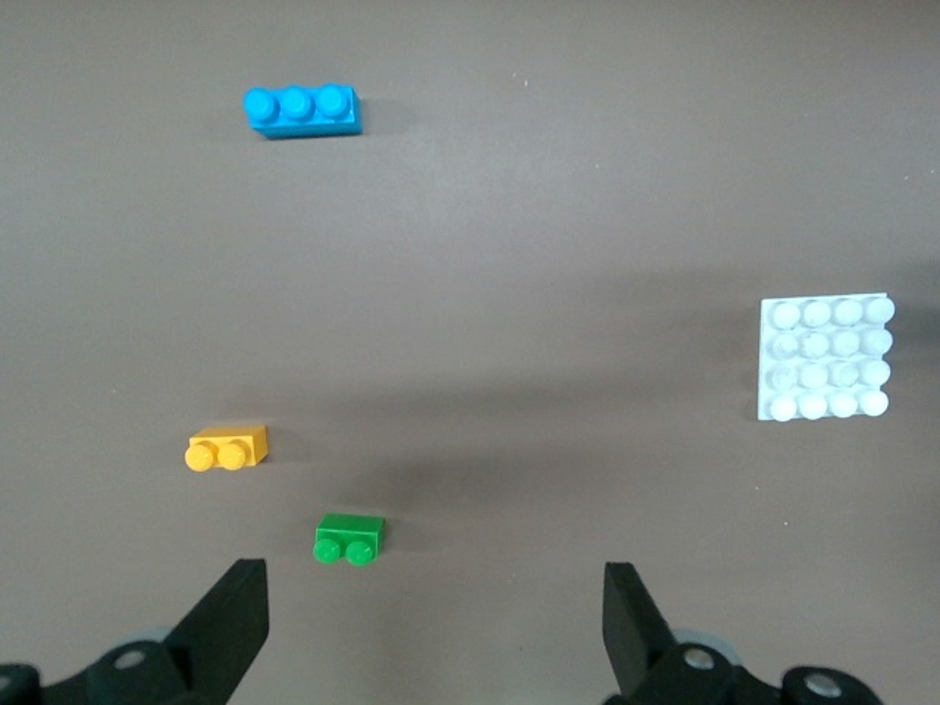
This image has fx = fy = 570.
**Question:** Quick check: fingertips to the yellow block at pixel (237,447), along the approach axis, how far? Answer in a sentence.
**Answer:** Counting only the direction the gripper points, the yellow block at pixel (237,447) is ahead of the jaw tips by 0.379 meters.

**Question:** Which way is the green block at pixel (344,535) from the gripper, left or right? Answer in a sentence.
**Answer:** From the hand's current position, the green block at pixel (344,535) is to the left.

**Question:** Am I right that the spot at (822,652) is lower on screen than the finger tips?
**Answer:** Yep.

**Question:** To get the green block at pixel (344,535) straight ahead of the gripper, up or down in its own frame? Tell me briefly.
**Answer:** Move down.

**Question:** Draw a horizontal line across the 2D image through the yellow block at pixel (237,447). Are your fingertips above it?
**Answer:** Nope.

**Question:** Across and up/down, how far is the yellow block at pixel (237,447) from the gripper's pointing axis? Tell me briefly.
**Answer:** Move 0.219 meters to the left and 0.056 meters down.

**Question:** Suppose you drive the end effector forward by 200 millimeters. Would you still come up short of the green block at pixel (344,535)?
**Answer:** Yep.

